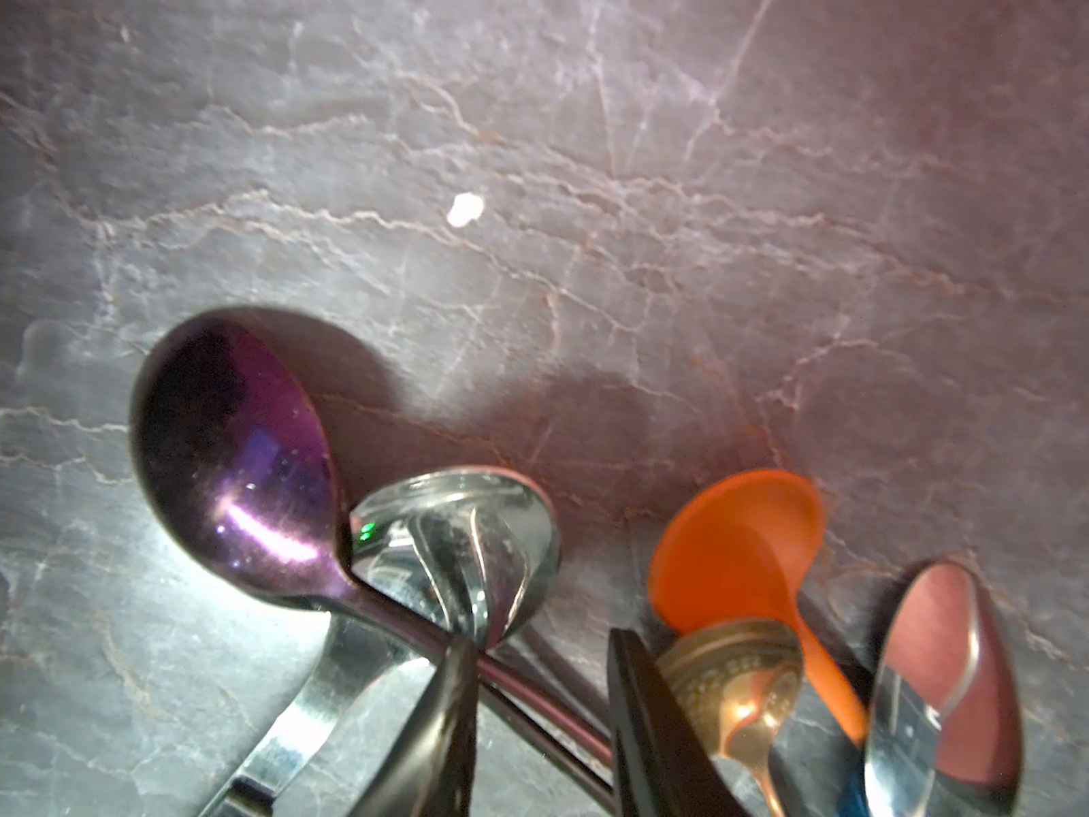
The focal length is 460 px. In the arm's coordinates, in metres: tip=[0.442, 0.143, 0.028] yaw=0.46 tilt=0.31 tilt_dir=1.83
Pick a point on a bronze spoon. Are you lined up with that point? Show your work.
Bronze spoon: pixel (738, 679)
Going straight down, the gripper lands at: (540, 613)
Gap right in the picture ≈ 0.041 m
Gap up in the picture ≈ -0.003 m
Picture right, in the arm's axes = (cos(yaw), sin(yaw)) = (cos(0.46), sin(0.46)) = (0.896, 0.444)
Picture up, in the arm's axes = (-sin(yaw), cos(yaw)) = (-0.444, 0.896)
Move = gap right × picture right + gap up × picture up = 0.041 × (0.896, 0.444) + (-0.003) × (-0.444, 0.896) = (0.038, 0.016) m
Goal = tip + move = (0.442, 0.143) + (0.038, 0.016) = (0.480, 0.159) m
Distance to move = √(0.038² + 0.016²) = 0.041 m
Lined up (within 0.02 m)? 0.041 ≥ 0.02, so no
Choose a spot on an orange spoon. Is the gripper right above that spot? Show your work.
Orange spoon: pixel (738, 546)
Going straight down, the gripper lands at: (540, 613)
Gap right in the picture ≈ 0.045 m
Gap up in the picture ≈ 0.018 m
Picture right, in the arm's axes = (cos(yaw), sin(yaw)) = (cos(0.46), sin(0.46)) = (0.896, 0.444)
Picture up, in the arm's axes = (-sin(yaw), cos(yaw)) = (-0.444, 0.896)
Move = gap right × picture right + gap up × picture up = 0.045 × (0.896, 0.444) + 0.018 × (-0.444, 0.896) = (0.032, 0.036) m
Goal = tip + move = (0.442, 0.143) + (0.032, 0.036) = (0.474, 0.179) m
Distance to move = √(0.032² + 0.036²) = 0.048 m
Lined up (within 0.02 m)? 0.048 ≥ 0.02, so no
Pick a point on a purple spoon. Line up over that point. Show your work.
Purple spoon: pixel (235, 461)
Going straight down, the gripper lands at: (540, 613)
Gap right in the picture ≈ -0.058 m
Gap up in the picture ≈ 0.040 m
Picture right, in the arm's axes = (cos(yaw), sin(yaw)) = (cos(0.46), sin(0.46)) = (0.896, 0.444)
Picture up, in the arm's axes = (-sin(yaw), cos(yaw)) = (-0.444, 0.896)
Move = gap right × picture right + gap up × picture up = -0.058 × (0.896, 0.444) + 0.040 × (-0.444, 0.896) = (-0.070, 0.010) m
Goal = tip + move = (0.442, 0.143) + (-0.070, 0.010) = (0.372, 0.153) m
Distance to move = √((-0.070)² + 0.010²) = 0.071 m
Lined up before moving (within 0.02 m)? 0.071 ≥ 0.02, so no
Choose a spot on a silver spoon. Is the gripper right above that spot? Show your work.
Silver spoon: pixel (463, 546)
Going straight down, the gripper lands at: (540, 613)
Gap right in the picture ≈ -0.016 m
Gap up in the picture ≈ 0.021 m
Picture right, in the arm's axes = (cos(yaw), sin(yaw)) = (cos(0.46), sin(0.46)) = (0.896, 0.444)
Picture up, in the arm's axes = (-sin(yaw), cos(yaw)) = (-0.444, 0.896)
Move = gap right × picture right + gap up × picture up = -0.016 × (0.896, 0.444) + 0.021 × (-0.444, 0.896) = (-0.024, 0.012) m
Goal = tip + move = (0.442, 0.143) + (-0.024, 0.012) = (0.418, 0.155) m
Distance to move = √((-0.024)² + 0.012²) = 0.027 m
Lined up (within 0.02 m)? 0.027 ≥ 0.02, so no
